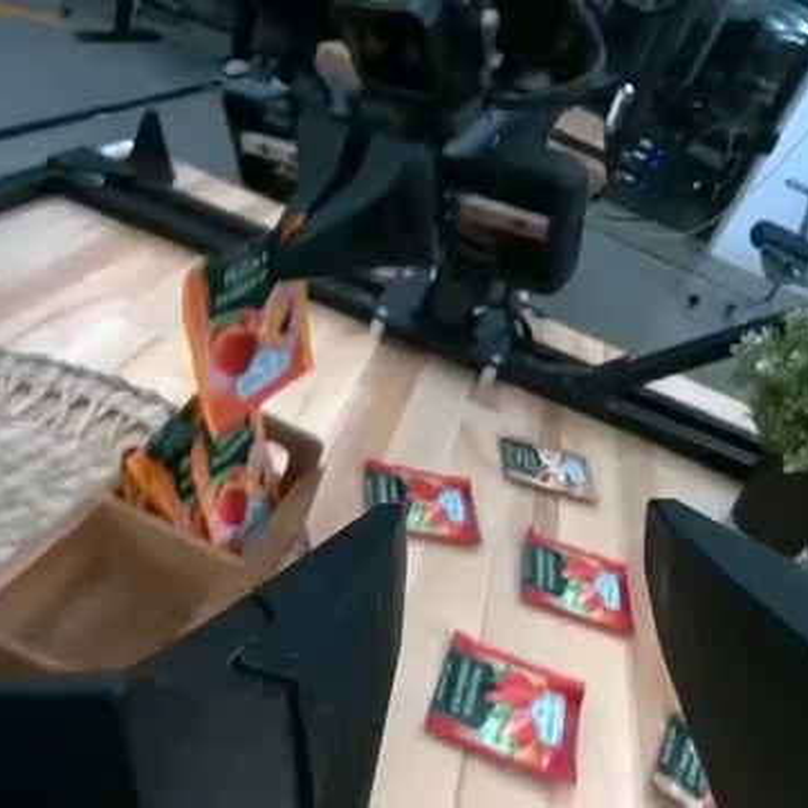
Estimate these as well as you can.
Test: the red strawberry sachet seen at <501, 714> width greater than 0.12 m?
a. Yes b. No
b
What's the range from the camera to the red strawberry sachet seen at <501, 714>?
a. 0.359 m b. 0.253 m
a
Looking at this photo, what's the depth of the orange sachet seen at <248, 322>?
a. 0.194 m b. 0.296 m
b
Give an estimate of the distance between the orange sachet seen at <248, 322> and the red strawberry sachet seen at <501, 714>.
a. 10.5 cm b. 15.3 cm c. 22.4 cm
c
